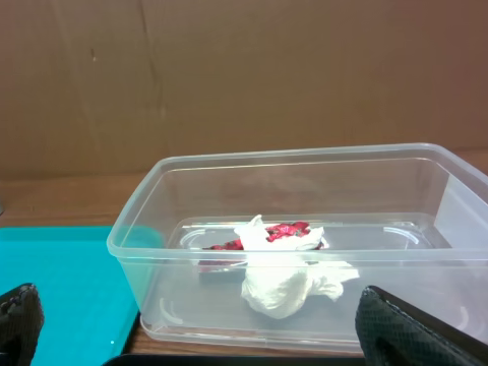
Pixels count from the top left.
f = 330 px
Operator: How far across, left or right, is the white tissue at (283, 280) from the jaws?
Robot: Right: 2.8 inches
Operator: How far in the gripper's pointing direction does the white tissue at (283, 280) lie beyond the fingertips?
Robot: ~5.8 inches
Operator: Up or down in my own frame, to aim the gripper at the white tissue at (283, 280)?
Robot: Down
